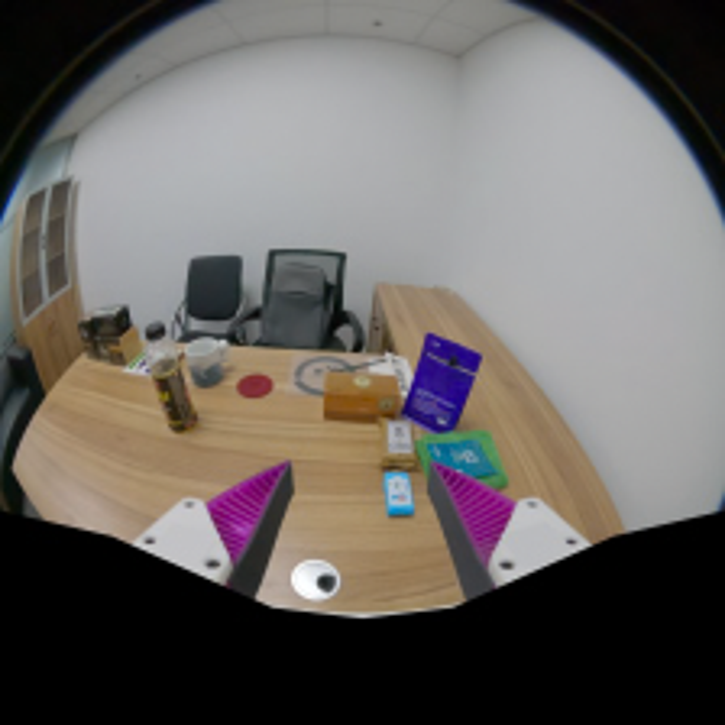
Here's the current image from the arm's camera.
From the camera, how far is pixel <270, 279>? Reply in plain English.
The estimated depth of pixel <270, 279> from the camera is 139 cm.
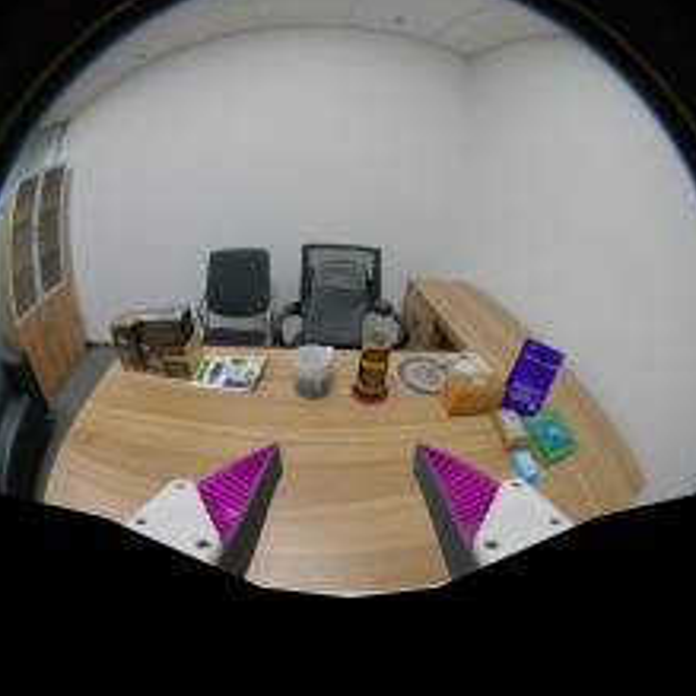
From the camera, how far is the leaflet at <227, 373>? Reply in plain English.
The estimated depth of the leaflet at <227, 373> from the camera is 67 cm.
